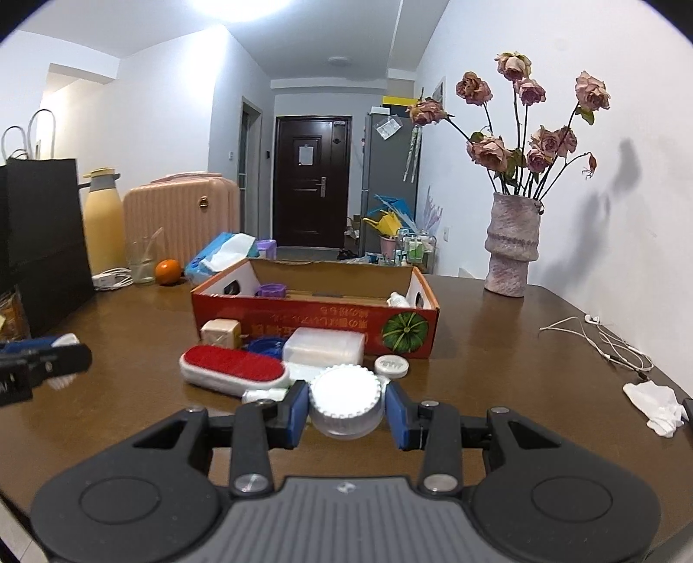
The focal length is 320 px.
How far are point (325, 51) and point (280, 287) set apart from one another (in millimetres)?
3870

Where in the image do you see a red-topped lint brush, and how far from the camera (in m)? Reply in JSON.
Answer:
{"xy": [232, 368], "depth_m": 0.317}

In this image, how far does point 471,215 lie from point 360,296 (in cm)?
123.9

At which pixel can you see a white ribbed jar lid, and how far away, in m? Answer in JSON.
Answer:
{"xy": [345, 398], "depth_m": 0.129}

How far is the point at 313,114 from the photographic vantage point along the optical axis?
4.301 metres

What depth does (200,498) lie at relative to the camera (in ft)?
0.157

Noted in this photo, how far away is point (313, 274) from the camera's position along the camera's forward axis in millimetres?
615

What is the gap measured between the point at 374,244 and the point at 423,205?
731 millimetres

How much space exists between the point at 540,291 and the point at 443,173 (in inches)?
64.17

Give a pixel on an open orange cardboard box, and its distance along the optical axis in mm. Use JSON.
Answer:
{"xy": [312, 320], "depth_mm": 403}

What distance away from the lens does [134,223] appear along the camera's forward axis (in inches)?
26.29

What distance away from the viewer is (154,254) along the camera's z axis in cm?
68.0

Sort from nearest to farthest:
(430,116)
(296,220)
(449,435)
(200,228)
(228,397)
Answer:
1. (449,435)
2. (228,397)
3. (430,116)
4. (200,228)
5. (296,220)

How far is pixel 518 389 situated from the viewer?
13.80 inches

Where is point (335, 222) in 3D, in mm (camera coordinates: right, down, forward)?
(-188, -1414, 4953)

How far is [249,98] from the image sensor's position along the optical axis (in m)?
3.213

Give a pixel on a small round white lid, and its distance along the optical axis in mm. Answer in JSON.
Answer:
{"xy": [391, 365], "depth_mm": 377}

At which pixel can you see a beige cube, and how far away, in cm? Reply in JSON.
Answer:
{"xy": [220, 332], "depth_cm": 37.7}

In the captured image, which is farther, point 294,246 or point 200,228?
point 294,246

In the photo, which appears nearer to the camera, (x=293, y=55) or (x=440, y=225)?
(x=440, y=225)

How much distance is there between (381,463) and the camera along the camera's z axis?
246mm

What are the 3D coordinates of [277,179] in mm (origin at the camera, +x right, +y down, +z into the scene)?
(-1104, -2100, 4704)

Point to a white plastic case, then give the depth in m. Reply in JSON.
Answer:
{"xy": [324, 345], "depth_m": 0.359}
